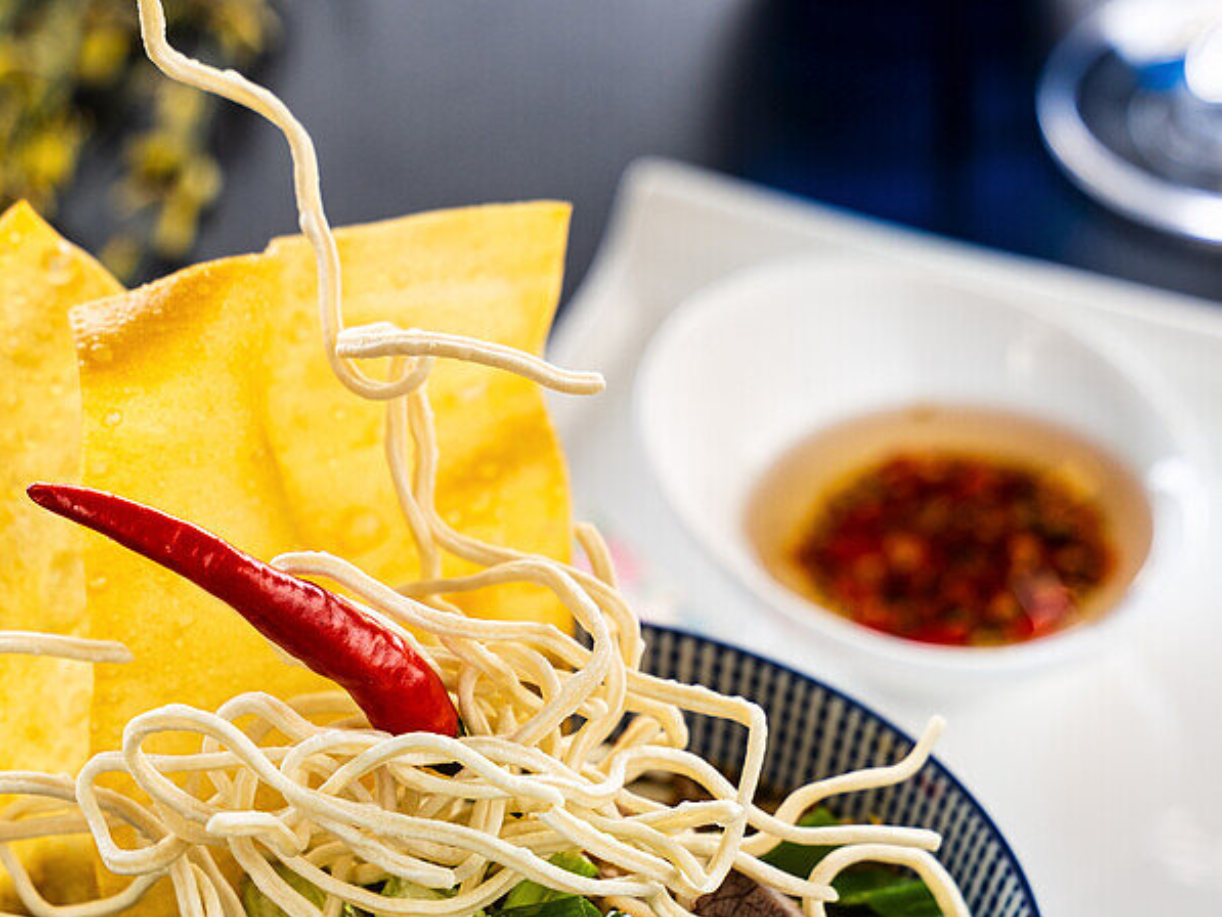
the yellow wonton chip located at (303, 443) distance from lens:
18.4 inches
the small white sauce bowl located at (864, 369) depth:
25.6 inches
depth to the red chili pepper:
16.3 inches
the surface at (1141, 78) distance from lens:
29.4 inches
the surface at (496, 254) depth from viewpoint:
18.7 inches
